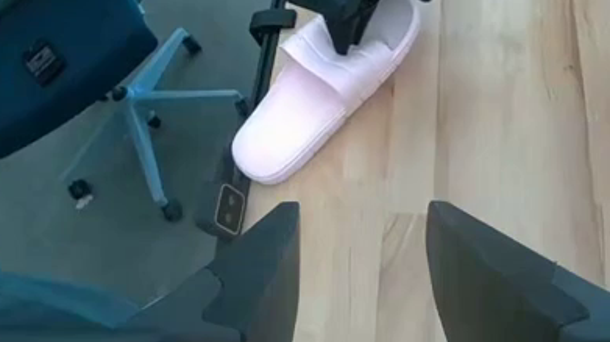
Is the pink slide left or right of the gripper, and by how much?

0.4 cm left

The pink slide — how far ahead of the fingertips along the approach axis?

40.2 cm

